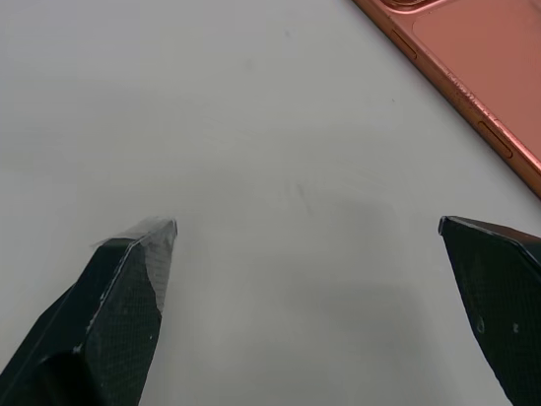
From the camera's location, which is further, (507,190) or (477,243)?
(507,190)

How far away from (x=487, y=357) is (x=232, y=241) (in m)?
0.072

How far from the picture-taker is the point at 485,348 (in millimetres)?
80

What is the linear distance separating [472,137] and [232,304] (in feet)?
0.334

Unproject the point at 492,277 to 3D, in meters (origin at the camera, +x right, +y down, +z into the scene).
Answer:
(0.044, 0.015, 0.077)

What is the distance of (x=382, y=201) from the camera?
12.7cm

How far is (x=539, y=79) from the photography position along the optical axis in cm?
13.7

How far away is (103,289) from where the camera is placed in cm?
6.3

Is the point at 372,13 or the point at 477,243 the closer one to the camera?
the point at 477,243

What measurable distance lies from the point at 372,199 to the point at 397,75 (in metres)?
0.057

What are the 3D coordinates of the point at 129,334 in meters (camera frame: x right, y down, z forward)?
(-0.025, 0.023, 0.068)

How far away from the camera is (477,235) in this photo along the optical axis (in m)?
0.083

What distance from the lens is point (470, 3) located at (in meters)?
0.156

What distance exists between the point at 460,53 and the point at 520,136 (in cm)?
4.1

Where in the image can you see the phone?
[482, 62]

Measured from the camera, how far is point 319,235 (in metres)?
0.120

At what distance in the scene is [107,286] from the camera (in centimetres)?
6.3

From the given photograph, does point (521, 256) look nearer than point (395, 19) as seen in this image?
Yes
